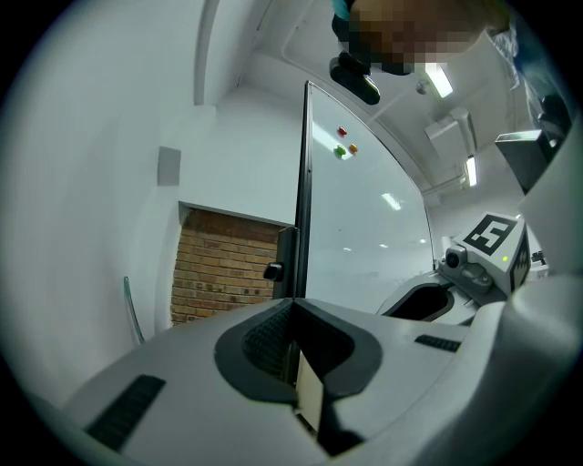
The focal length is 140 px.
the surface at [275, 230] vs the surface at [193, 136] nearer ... the surface at [193, 136]
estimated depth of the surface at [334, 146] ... 29 centimetres
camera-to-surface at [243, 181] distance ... 93 centimetres
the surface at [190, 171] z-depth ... 76 centimetres
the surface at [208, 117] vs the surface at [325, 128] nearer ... the surface at [325, 128]
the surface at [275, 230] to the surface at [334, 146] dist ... 87 centimetres
